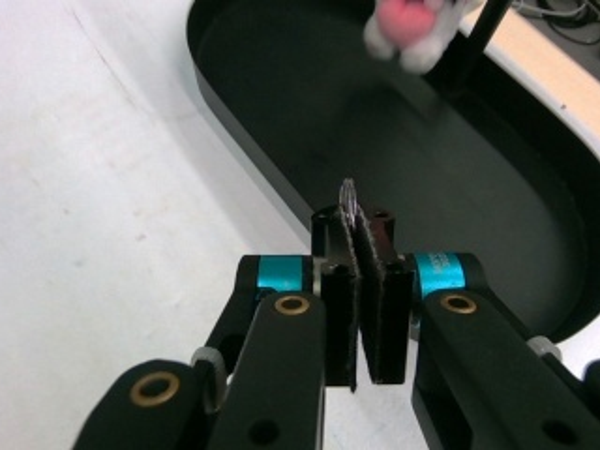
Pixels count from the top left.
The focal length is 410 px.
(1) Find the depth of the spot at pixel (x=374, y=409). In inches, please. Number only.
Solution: 7.6
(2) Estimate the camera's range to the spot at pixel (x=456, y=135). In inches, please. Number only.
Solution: 10.2
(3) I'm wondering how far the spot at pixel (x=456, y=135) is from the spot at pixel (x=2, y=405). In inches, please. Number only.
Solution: 11.1
